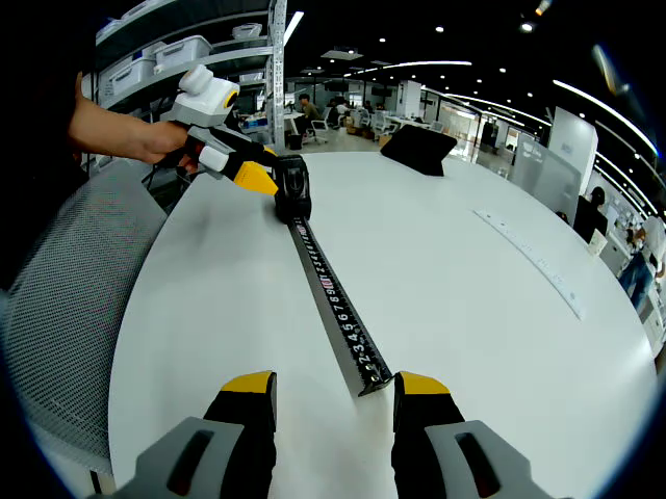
From this vantage point, how far off is the end hook at (x=375, y=382)?
[a] 9 centimetres [b] 13 centimetres
=> b
Can you tell how far the spot at (x=413, y=352) is from the camera?
[a] 30 centimetres [b] 15 centimetres
=> b
Which is at less depth: the spot at (x=280, y=384) or the spot at (x=260, y=212)?
[a] the spot at (x=260, y=212) [b] the spot at (x=280, y=384)
=> b
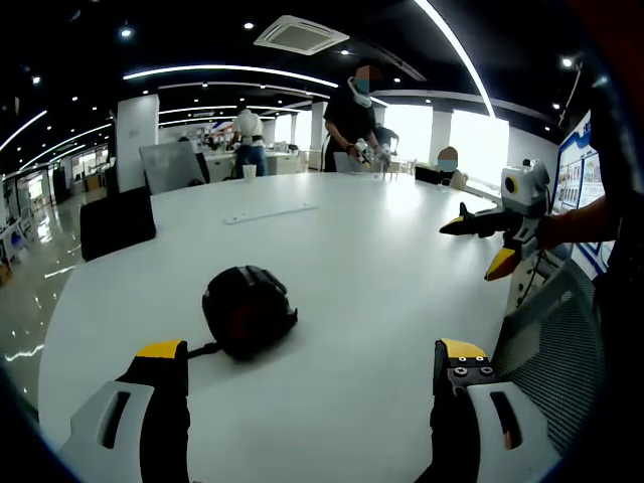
From this vantage point, how far off is the tape measure at (x=247, y=309)?
[a] 26 centimetres [b] 18 centimetres
=> b
Can you tell how far the spot at (x=235, y=245) is from the camera?
[a] 42 centimetres [b] 23 centimetres
=> a
Which is at less depth: the spot at (x=497, y=281) or the spot at (x=436, y=235)?
[a] the spot at (x=436, y=235) [b] the spot at (x=497, y=281)
=> b
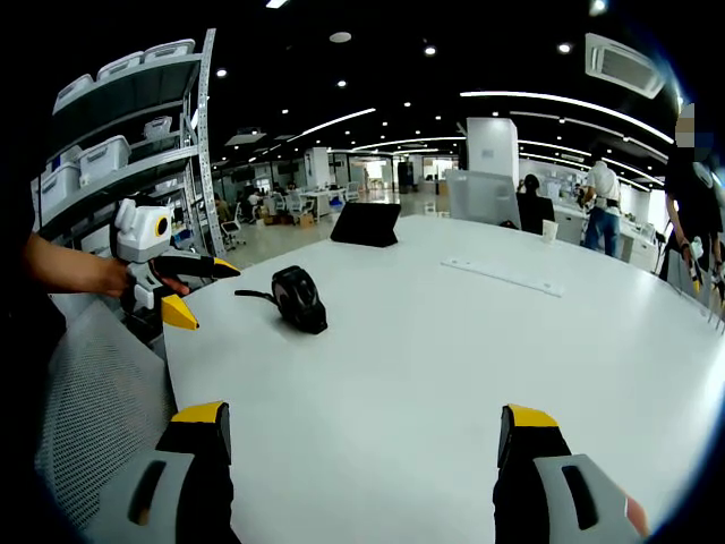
From this vantage point, how far off is the spot at (x=341, y=331)?
[a] 18 centimetres [b] 34 centimetres [c] 66 centimetres
=> b
Can you tell how far the tape measure at (x=301, y=297) is from the camera?
[a] 34 centimetres [b] 20 centimetres
=> a
Which is at less depth: the spot at (x=333, y=173) or the spot at (x=459, y=404)?
[a] the spot at (x=459, y=404) [b] the spot at (x=333, y=173)
=> a
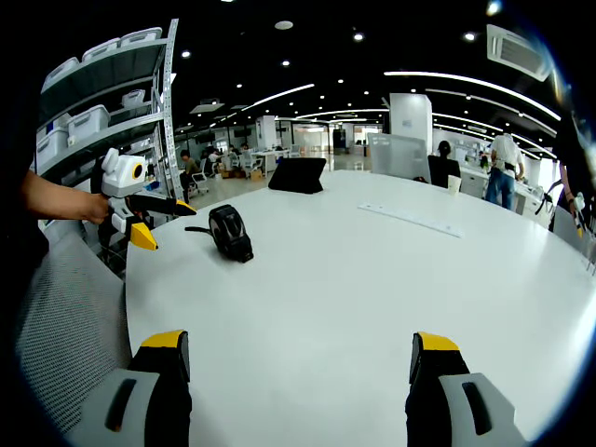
From this vantage point, how far off is the tape measure at (x=229, y=230)?
[a] 15 centimetres [b] 32 centimetres
=> b
Can you tell how far the spot at (x=248, y=175) is from the camera?
[a] 184 centimetres [b] 487 centimetres [c] 299 centimetres
=> b
Which is at less depth: the spot at (x=278, y=321) or the spot at (x=314, y=135)?
[a] the spot at (x=314, y=135) [b] the spot at (x=278, y=321)
=> b
